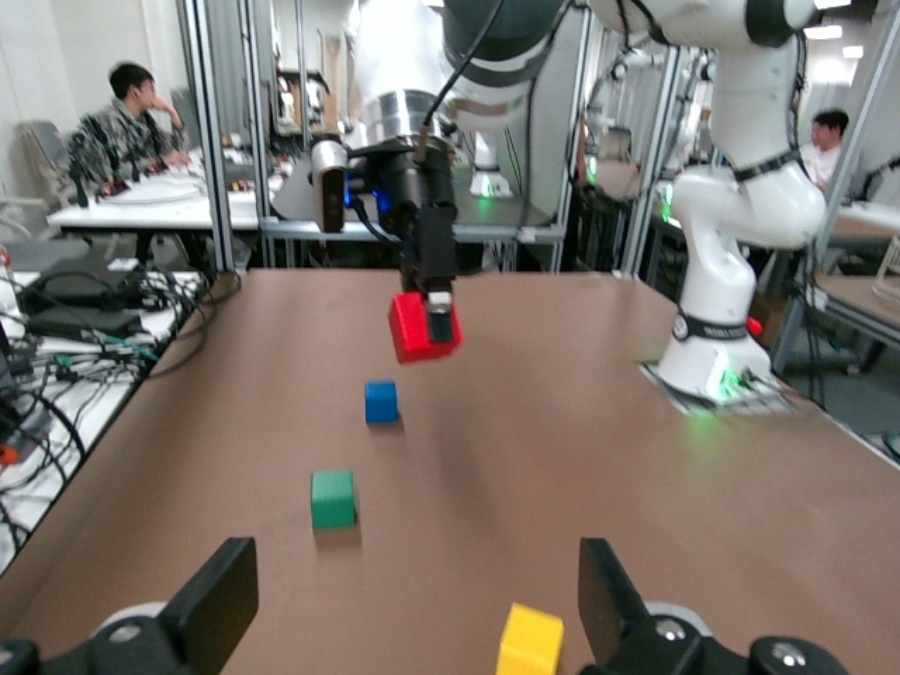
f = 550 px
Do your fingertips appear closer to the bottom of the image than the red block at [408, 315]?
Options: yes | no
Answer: yes
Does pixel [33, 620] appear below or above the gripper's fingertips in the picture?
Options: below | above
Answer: below
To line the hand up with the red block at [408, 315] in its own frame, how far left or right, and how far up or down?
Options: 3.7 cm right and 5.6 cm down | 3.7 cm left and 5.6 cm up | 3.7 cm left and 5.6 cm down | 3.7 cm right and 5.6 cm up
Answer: 3.7 cm left and 5.6 cm up
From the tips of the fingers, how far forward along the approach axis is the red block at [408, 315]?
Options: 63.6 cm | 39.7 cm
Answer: 39.7 cm
